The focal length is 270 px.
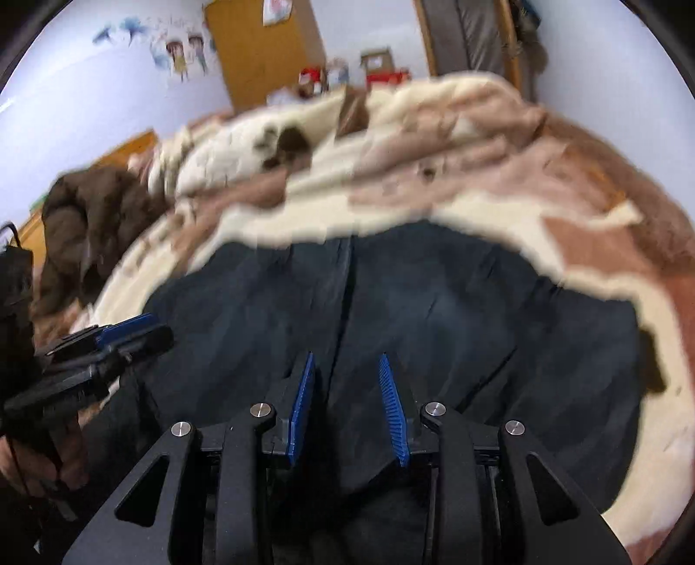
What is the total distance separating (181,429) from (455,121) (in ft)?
1.866

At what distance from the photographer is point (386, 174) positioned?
451mm

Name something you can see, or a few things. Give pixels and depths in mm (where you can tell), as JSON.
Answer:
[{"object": "brown coat", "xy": [87, 217]}, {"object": "wooden door", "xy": [260, 47]}, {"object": "blanket", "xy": [478, 186], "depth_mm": 365}]

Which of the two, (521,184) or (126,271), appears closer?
(521,184)

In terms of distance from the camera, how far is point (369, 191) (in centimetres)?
43.9

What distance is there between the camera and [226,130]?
56.2 centimetres

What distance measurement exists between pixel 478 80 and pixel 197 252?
776 mm

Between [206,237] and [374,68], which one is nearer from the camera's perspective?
[206,237]

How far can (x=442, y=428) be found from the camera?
6.5 cm

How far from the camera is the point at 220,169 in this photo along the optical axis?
21.60 inches

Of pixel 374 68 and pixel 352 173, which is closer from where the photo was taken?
pixel 352 173

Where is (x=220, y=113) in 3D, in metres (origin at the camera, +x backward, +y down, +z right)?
(-0.653, -0.578, -0.404)

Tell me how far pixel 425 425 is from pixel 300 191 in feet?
1.545

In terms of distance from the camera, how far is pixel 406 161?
1.435 feet

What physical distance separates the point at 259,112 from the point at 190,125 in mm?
288

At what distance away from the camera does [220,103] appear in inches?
67.55

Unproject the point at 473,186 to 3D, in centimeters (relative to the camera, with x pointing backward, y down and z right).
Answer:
(-36.7, -16.7, 20.2)

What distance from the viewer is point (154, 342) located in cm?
14.0
